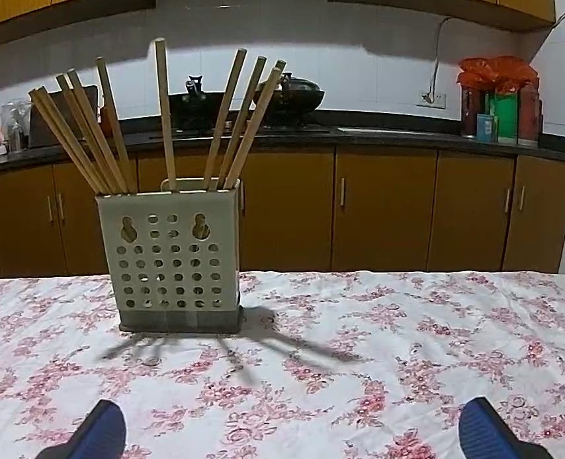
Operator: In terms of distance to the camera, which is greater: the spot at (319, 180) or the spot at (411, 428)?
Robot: the spot at (319, 180)
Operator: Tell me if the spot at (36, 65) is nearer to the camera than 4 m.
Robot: yes
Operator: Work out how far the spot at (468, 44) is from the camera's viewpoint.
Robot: roughly 1.96 m
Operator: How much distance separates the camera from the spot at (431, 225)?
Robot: roughly 1.62 m
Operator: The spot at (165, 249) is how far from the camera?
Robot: roughly 0.37 m
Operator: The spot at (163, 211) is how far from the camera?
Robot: roughly 0.36 m
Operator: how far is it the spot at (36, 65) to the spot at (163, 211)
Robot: roughly 2.23 m
